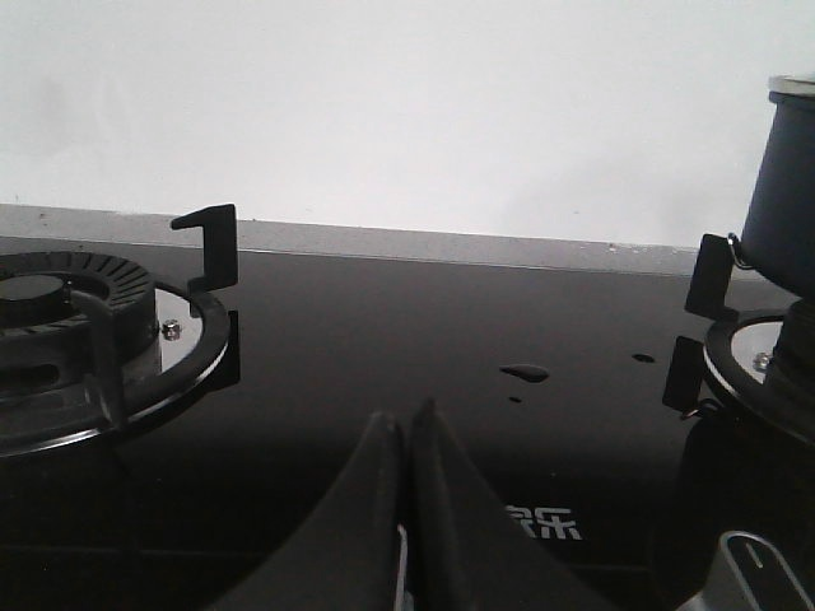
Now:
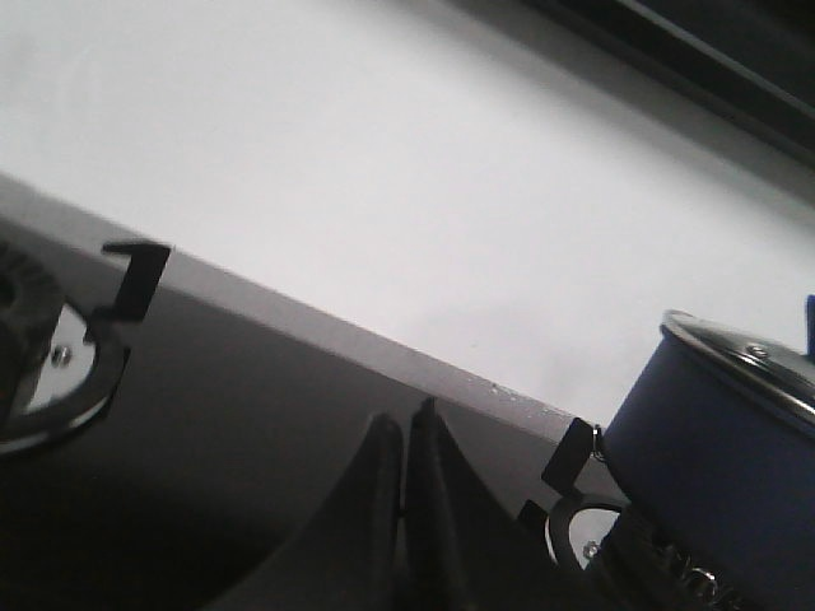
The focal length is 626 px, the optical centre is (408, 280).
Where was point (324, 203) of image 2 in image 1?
[373, 122]
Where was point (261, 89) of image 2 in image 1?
[272, 30]
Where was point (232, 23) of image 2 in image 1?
out of view
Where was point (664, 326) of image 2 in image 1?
[774, 92]
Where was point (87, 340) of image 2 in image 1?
[192, 313]
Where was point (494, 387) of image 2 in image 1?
[611, 246]
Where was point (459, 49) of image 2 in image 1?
out of view
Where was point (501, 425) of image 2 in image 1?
[628, 279]
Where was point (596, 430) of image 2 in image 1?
[731, 240]
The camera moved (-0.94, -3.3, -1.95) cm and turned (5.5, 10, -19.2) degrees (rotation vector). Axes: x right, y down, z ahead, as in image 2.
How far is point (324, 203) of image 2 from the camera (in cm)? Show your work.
Match in image 1: (373, 122)
Lens distortion: small
Without the rotation = (373, 122) rotated by (-5.5, -10, 19.2) degrees = (310, 161)
Parallax in y = 161 − 203 = -42 px
Pixels from centre = 161 − 280 = -119 px
Depth = (focal length × move down − pixels from centre × move ahead) ÷ parallax = (626 × (-3.3) − (-119) × (-1.95)) ÷ (-42) = (-2065.8 − 232.05) ÷ (-42) = -2297.85 ÷ (-42) = 54.7 cm
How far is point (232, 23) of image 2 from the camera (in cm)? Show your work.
Match in image 1: out of view, so can't triangulate
Depth by eye ≈ 50.2 cm
